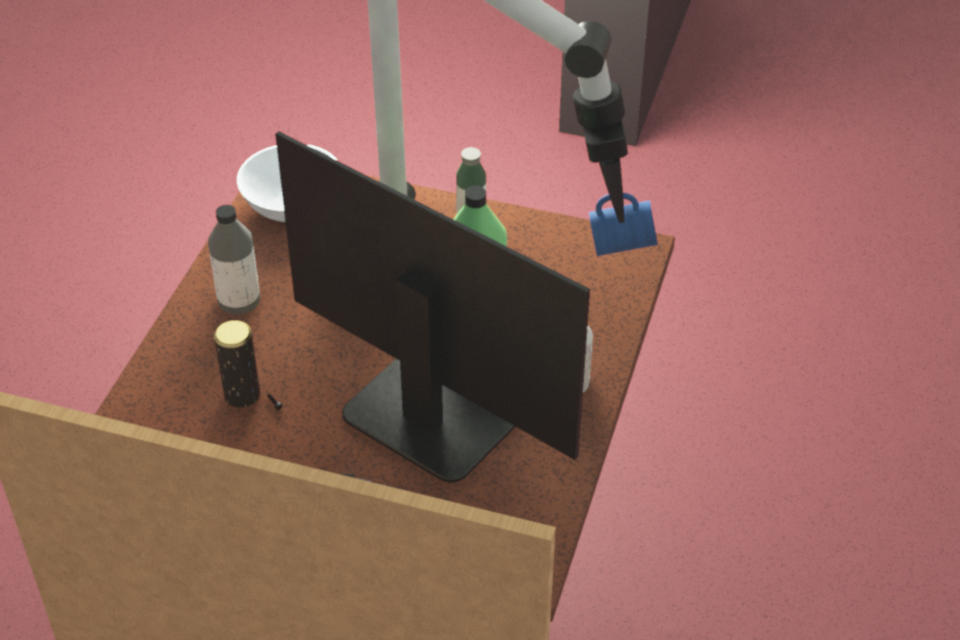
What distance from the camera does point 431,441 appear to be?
219.2cm

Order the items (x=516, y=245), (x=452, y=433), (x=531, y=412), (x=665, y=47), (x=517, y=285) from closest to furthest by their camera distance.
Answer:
(x=517, y=285)
(x=531, y=412)
(x=452, y=433)
(x=516, y=245)
(x=665, y=47)

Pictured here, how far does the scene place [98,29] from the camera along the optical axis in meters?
4.073

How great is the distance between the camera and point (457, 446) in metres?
2.185

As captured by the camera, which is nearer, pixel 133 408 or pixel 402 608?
pixel 402 608

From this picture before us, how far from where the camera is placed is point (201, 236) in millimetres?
3490

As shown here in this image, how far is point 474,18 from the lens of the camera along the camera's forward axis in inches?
161.86

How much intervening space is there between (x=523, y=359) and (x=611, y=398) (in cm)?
30.0

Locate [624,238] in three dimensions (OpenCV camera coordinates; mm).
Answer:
(215, -121, 2297)

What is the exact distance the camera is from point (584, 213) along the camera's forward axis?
11.640 feet

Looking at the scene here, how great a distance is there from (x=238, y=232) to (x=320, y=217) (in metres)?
0.236

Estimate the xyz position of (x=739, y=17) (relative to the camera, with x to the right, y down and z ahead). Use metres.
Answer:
(0.693, -0.808, 4.116)

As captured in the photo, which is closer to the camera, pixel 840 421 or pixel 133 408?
pixel 133 408

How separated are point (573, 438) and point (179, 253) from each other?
164.9 cm

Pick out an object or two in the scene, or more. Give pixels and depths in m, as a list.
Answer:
- monitor (434,318): 2.052 m
- mug (624,232): 2.293 m

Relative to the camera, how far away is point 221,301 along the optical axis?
2381 mm

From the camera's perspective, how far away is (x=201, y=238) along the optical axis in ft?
11.434

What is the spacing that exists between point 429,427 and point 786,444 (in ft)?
3.596
